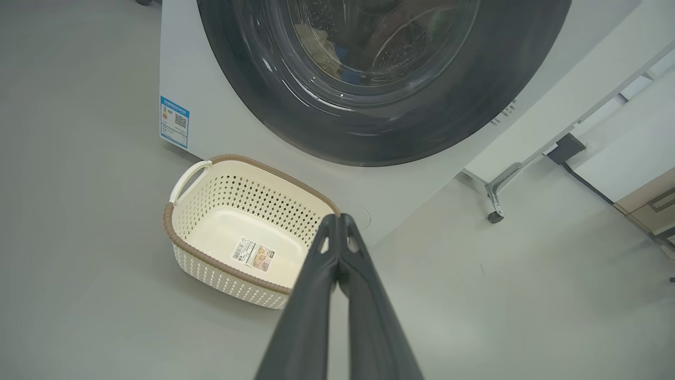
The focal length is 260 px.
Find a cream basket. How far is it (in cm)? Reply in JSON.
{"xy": [182, 254], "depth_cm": 38.2}
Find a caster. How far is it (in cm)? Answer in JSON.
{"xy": [493, 214], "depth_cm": 116.6}
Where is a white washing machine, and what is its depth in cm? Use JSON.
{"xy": [179, 64], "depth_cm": 47.5}
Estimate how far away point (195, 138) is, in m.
0.582
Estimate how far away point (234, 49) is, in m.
0.409
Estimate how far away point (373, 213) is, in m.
0.603
